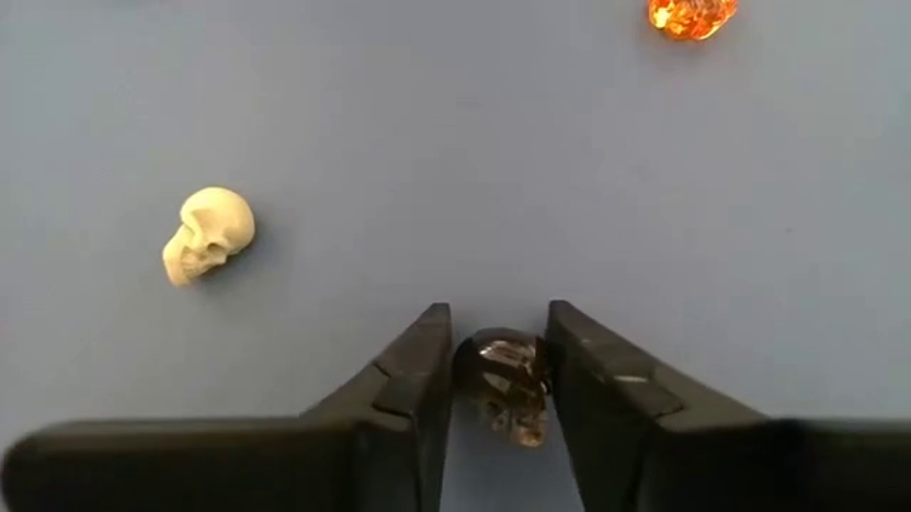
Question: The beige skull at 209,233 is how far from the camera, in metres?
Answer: 0.105

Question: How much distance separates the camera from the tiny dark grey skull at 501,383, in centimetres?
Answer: 9.7

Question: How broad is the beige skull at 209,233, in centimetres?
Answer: 1.6

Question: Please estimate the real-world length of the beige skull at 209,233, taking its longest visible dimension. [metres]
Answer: 0.022

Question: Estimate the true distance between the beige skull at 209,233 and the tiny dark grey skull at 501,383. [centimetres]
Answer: 7.3

